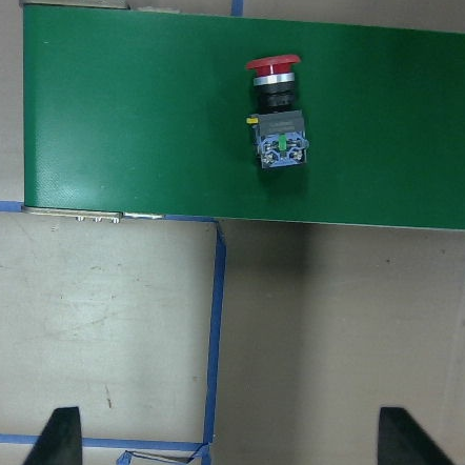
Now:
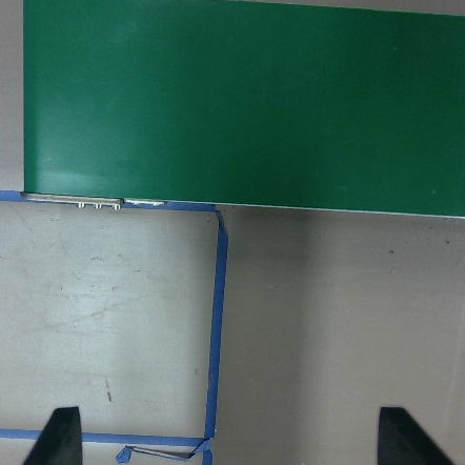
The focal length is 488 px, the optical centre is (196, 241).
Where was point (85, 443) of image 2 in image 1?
[86, 448]
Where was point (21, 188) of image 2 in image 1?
[22, 200]
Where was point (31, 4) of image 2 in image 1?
[30, 21]
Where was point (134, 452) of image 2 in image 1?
[134, 457]
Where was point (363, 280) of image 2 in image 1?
[359, 288]
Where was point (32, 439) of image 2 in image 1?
[33, 443]
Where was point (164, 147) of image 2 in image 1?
[162, 162]
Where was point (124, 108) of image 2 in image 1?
[123, 123]
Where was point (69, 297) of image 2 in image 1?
[70, 305]
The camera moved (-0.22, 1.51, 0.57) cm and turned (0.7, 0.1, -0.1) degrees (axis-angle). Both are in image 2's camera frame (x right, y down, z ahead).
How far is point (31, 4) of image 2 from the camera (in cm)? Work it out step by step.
Match in image 1: (30, 21)
Lens distortion: small
With the camera's turn undone = (30, 21) rotated by (-0.7, -0.1, 0.1) degrees = (30, 28)
Parallax in y = 28 − 4 = 24 px
Pixels from centre = 28 − 241 = -213 px
Depth = (focal length × move down − pixels from centre × move ahead) / parallax = (488 × 1.51 − (-213) × 0.57) / 24 = (736.88 − (-121.41)) / 24 = 858.29 / 24 = 35.8 cm
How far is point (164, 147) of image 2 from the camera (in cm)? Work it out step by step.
Match in image 1: (162, 162)
Lens distortion: small
With the camera's turn undone = (162, 162) rotated by (-0.7, -0.1, 0.1) degrees = (161, 168)
Parallax in y = 168 − 147 = 21 px
Pixels from centre = 168 − 241 = -73 px
Depth = (focal length × move down − pixels from centre × move ahead) / parallax = (488 × 1.51 − (-73) × 0.57) / 21 = (736.88 − (-41.61)) / 21 = 778.49 / 21 = 37.1 cm
